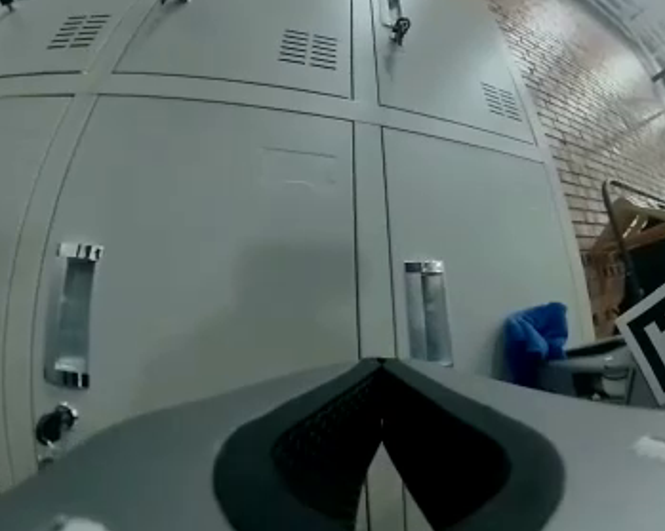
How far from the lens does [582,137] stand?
1.209m

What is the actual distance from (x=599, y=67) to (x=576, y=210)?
222.1cm

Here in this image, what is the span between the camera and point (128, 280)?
0.206 metres

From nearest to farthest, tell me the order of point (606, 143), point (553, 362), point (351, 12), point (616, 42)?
point (553, 362) → point (351, 12) → point (606, 143) → point (616, 42)

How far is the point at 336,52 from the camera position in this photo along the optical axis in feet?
0.952

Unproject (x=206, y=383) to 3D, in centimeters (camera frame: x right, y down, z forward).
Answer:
(-9.2, 8.7, 20.4)

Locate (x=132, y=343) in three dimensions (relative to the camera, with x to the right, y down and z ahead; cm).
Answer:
(-14.8, 6.0, 19.8)

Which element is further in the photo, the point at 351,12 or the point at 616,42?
the point at 616,42

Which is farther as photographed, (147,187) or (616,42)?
(616,42)

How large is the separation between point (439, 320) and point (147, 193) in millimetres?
273

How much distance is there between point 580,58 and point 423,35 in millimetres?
2733

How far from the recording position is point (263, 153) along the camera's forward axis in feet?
0.810

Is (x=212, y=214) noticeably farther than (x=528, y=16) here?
No

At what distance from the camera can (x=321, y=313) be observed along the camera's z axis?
0.231 meters

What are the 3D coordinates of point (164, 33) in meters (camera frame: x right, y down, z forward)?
(-0.204, -0.252, 0.248)

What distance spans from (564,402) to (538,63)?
2.197 metres

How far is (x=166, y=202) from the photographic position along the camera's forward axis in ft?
0.728

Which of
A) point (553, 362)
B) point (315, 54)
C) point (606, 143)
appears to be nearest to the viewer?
point (553, 362)

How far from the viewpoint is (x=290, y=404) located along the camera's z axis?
81 millimetres

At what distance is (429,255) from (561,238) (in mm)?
215

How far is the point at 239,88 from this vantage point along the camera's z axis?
25.4 centimetres

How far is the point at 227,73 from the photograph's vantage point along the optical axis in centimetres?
25.5

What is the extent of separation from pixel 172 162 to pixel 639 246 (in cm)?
155.3
